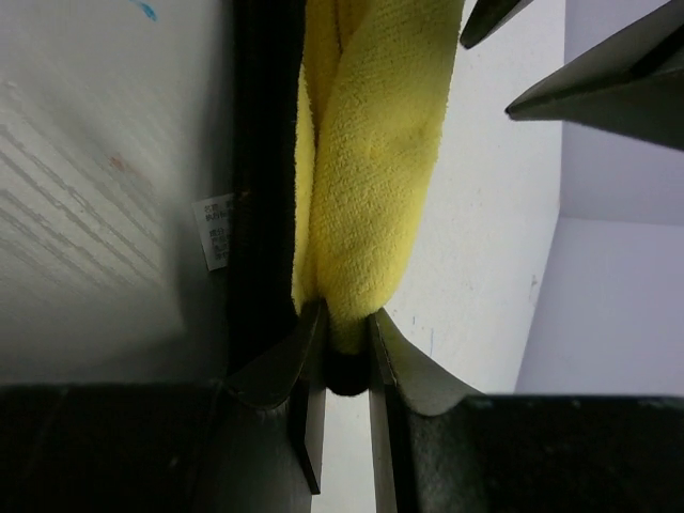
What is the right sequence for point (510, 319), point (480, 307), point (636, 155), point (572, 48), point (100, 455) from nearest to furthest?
point (100, 455) < point (480, 307) < point (510, 319) < point (572, 48) < point (636, 155)

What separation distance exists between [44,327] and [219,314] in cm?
4.8

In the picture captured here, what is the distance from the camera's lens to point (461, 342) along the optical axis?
0.364 metres

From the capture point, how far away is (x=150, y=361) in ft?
0.362

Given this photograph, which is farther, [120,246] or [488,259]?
[488,259]

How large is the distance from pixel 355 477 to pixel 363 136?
184 millimetres

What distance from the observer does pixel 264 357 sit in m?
0.094

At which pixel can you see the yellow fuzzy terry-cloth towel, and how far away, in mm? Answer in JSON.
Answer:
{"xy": [370, 160], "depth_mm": 124}

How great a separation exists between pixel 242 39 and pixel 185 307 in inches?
2.97

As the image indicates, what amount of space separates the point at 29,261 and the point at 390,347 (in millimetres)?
79

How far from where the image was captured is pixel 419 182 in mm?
129

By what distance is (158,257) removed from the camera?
10.8cm

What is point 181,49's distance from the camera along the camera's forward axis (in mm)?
105

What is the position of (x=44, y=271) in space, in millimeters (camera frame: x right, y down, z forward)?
(-64, 2, 86)

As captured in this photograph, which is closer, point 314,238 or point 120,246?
point 120,246

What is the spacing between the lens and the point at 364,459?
23.3 cm

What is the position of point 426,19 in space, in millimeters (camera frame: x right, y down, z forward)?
(21, -68, 116)

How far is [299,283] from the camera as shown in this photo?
0.428ft
